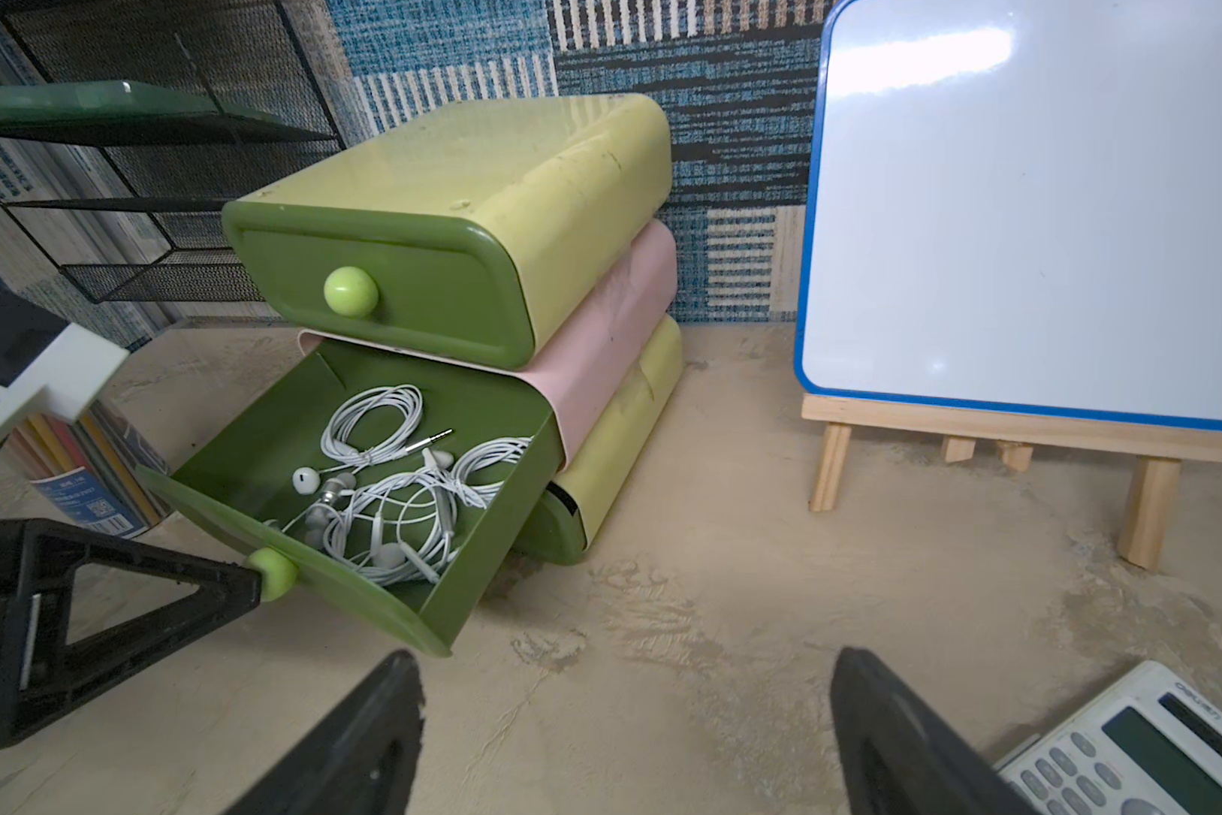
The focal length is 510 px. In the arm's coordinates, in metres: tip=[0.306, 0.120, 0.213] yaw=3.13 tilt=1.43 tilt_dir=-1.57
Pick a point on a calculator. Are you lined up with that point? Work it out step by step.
Calculator: at (1180, 767)
Going straight down, the gripper lands: below the image
Offset right in the image ≈ 0.227 m
Offset up in the image ≈ 0.050 m
Image right, in the arm's axes = (cos(yaw), sin(yaw)) = (cos(3.13), sin(3.13)) = (-1.000, 0.012)
Image up, in the arm's axes = (-sin(yaw), cos(yaw)) = (-0.012, -1.000)
Move = offset right × image right + offset up × image up = 0.227 × (-1.000, 0.012) + 0.050 × (-0.012, -1.000) = (-0.228, -0.047) m
Target = tip + move = (0.306, 0.120) + (-0.228, -0.047) = (0.078, 0.073) m
Distance to move = √((-0.228)² + (-0.047)²) = 0.233 m
Lined up (within 0.02 m)? 0.233 ≥ 0.02, so no
